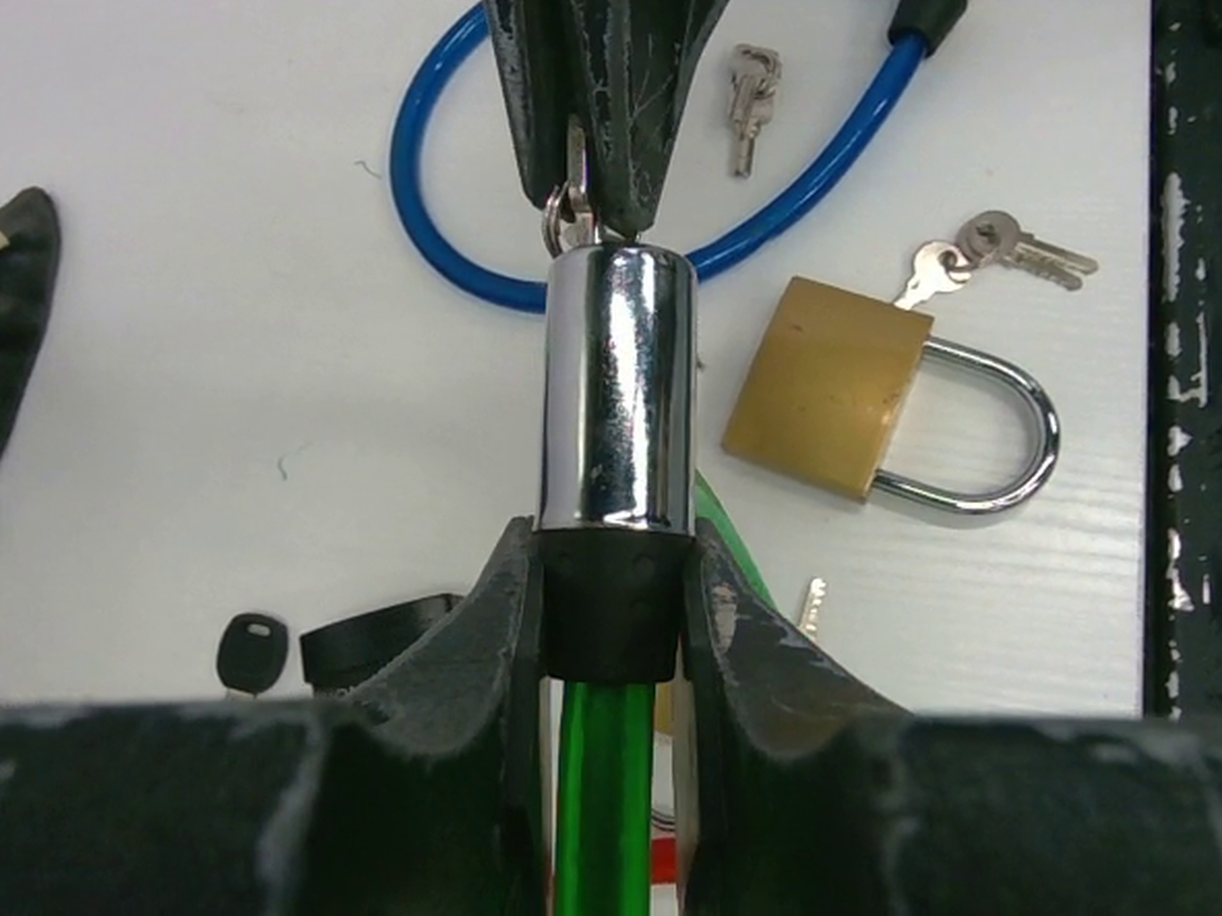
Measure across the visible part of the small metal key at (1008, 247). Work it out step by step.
Actual size: about 4.3 cm
Edge pixels: (966, 225), (1081, 286)
Size in pixels = sqrt((1081 - 966)^2 + (286 - 225)^2) = 130 px
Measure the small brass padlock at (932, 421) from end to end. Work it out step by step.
Actual size: about 9.9 cm
Edge pixels: (755, 359), (1053, 464)
Size in pixels = sqrt((1053 - 755)^2 + (464 - 359)^2) = 316 px
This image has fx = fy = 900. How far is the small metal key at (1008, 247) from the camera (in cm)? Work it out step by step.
Depth = focal length * actual size / size in pixels = 900 * 4.3 / 130 = 29.8 cm
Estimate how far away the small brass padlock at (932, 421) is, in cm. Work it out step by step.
Depth = focal length * actual size / size in pixels = 900 * 9.9 / 316 = 28.2 cm
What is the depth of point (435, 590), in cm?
32.1
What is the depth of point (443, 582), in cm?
32.2
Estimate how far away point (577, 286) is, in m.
0.12
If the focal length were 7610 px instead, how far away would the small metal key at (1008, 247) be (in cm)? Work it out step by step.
Depth = focal length * actual size / size in pixels = 7610 * 4.3 / 130 = 251.7 cm
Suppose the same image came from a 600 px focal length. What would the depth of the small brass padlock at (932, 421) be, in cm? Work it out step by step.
Depth = focal length * actual size / size in pixels = 600 * 9.9 / 316 = 18.8 cm
